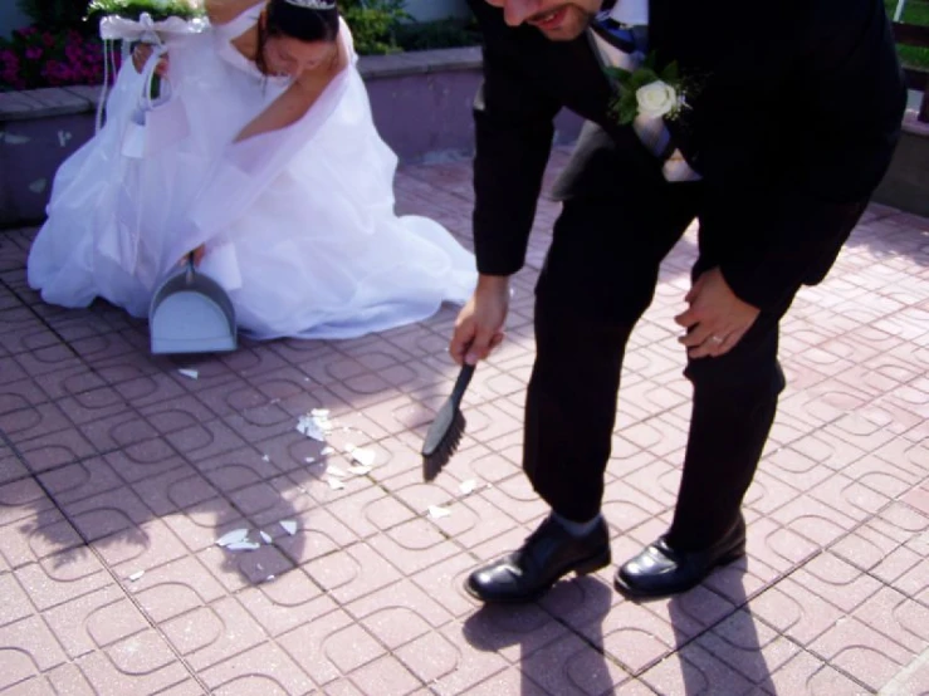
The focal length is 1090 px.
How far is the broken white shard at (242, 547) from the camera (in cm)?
276.6
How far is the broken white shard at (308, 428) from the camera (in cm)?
333.4
